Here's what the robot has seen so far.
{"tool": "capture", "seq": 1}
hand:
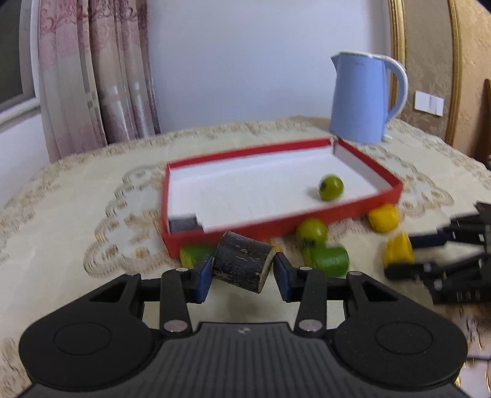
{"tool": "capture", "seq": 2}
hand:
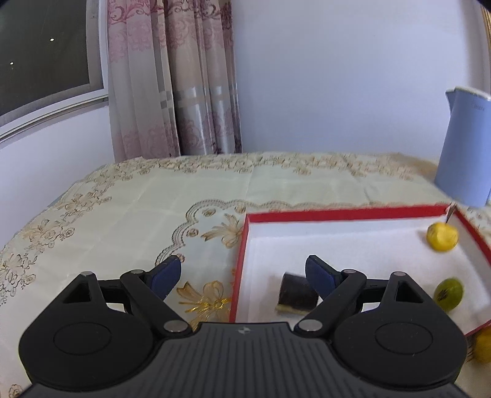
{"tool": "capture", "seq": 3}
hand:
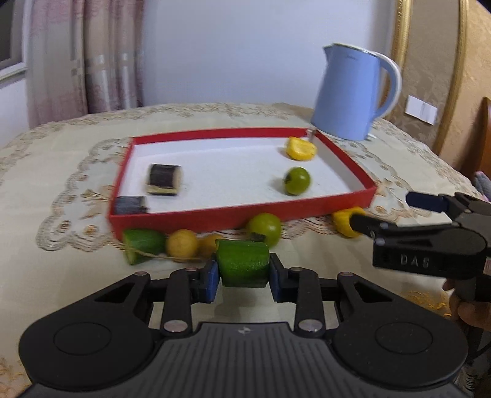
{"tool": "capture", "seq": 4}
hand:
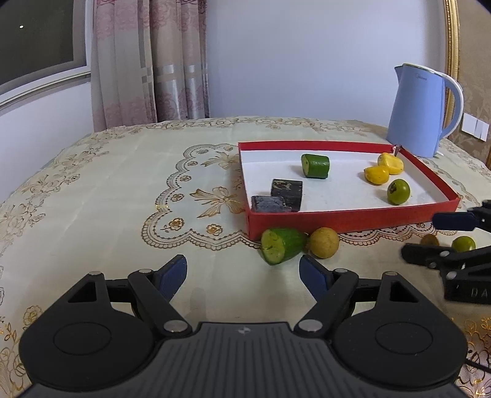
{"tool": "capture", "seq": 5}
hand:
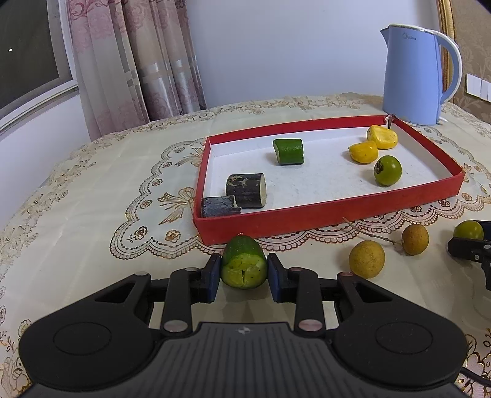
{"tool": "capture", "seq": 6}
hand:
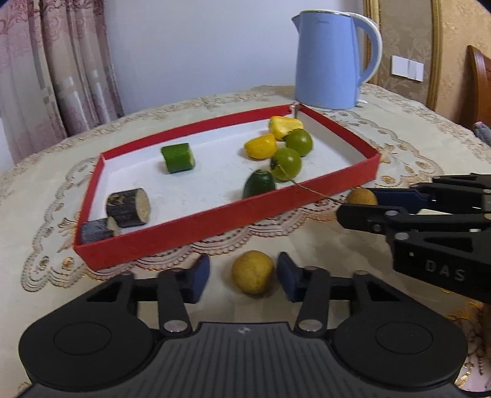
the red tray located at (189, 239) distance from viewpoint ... 183 mm
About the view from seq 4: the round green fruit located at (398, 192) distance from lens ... 255 mm
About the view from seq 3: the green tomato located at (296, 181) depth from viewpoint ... 271 mm
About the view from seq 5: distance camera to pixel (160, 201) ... 279 mm
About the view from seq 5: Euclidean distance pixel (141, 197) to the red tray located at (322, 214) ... 235 mm
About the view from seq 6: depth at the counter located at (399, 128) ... 363 mm
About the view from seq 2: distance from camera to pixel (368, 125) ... 981 mm
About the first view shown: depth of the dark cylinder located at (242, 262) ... 132 mm
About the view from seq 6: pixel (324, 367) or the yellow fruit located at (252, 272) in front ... Pixel (324, 367)
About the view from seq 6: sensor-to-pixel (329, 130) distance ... 296 mm
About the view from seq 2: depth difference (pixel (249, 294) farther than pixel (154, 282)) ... 111 mm
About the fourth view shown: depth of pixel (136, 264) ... 195 mm
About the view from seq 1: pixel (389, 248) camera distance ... 199 mm
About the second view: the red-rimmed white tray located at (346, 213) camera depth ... 266 mm
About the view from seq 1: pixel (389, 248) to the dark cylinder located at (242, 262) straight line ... 165 mm
